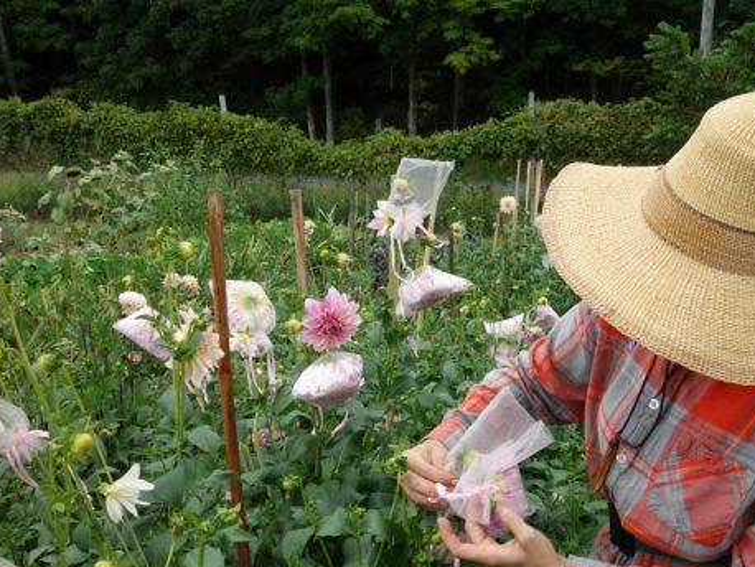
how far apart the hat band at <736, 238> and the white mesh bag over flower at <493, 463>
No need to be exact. It comes to 0.4 m.
